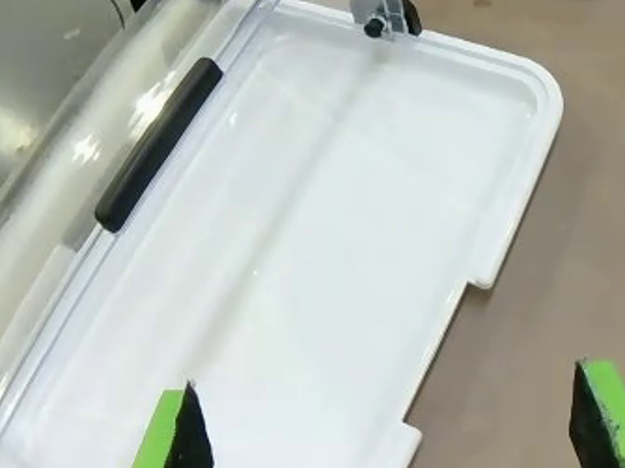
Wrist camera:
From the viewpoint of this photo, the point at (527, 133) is 45.8 cm away.
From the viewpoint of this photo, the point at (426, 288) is 44.3 cm away.
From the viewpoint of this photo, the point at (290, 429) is 42.6 cm away.
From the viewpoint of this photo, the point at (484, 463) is 39.7 cm away.
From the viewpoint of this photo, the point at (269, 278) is 47.6 cm away.
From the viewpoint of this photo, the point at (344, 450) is 41.2 cm away.
